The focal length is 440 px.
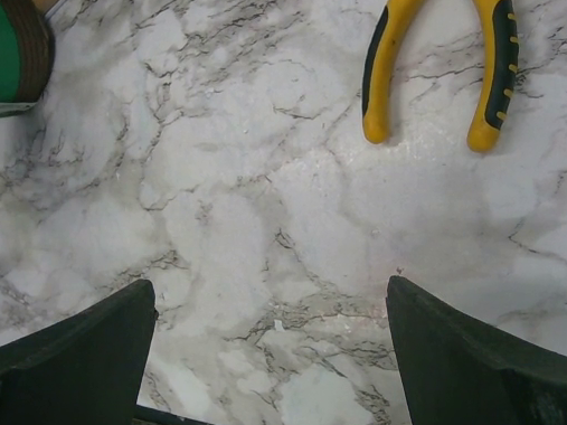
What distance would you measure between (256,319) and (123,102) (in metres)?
0.181

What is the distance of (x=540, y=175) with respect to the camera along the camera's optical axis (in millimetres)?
181

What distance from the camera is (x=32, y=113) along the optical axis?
37.8 centimetres

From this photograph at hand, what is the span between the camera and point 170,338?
0.996 feet

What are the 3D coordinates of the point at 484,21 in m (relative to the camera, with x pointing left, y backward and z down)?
(-0.081, -0.178, -0.077)

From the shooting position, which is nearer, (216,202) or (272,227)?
(272,227)

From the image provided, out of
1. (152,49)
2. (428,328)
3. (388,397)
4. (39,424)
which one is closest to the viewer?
(39,424)

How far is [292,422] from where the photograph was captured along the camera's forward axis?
253 millimetres

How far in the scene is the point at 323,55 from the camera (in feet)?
0.757

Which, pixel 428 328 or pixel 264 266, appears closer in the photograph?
pixel 428 328

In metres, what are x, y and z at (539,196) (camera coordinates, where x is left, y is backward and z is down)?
(-0.107, -0.181, -0.007)

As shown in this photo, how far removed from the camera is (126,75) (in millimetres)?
312

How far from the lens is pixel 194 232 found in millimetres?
286

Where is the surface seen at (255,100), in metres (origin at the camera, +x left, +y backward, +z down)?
(0.016, -0.255, -0.064)

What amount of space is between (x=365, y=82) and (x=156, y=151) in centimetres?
15.8

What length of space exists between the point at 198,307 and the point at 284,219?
0.295 ft

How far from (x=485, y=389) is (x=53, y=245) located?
1.244 ft

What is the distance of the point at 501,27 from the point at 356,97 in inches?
2.81

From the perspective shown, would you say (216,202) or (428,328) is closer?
(428,328)

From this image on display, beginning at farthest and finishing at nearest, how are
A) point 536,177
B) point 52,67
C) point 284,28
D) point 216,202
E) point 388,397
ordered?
point 52,67
point 216,202
point 284,28
point 388,397
point 536,177

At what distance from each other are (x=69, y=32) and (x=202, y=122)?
0.515ft

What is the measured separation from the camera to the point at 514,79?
17.5 cm

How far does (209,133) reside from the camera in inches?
10.81
